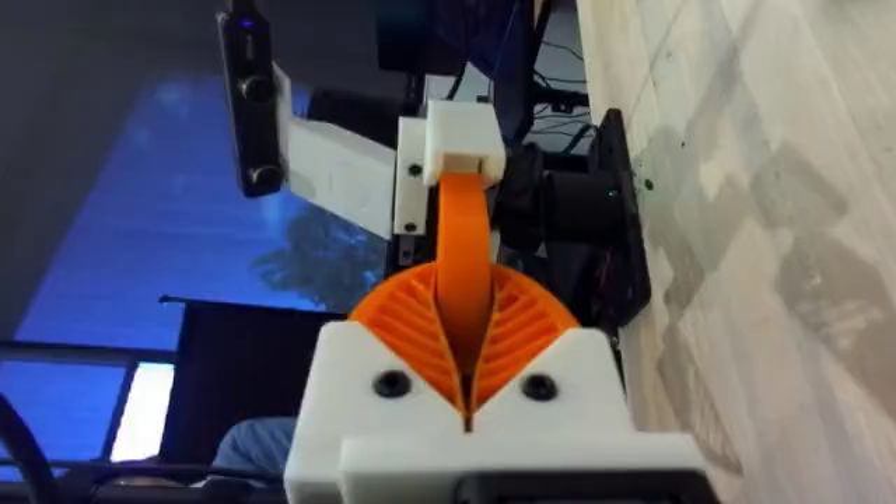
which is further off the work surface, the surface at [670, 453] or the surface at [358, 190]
The surface at [358, 190] is higher.
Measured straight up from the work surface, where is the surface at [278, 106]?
Its height is 277mm.
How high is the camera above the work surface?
It's 177mm up.
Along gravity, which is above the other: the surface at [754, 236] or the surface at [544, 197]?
The surface at [544, 197] is higher.
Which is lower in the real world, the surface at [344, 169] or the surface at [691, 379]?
The surface at [691, 379] is lower.
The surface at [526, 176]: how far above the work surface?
Its height is 103mm.
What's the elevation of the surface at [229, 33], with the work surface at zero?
Its height is 299mm.
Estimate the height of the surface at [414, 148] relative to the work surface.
Its height is 185mm.
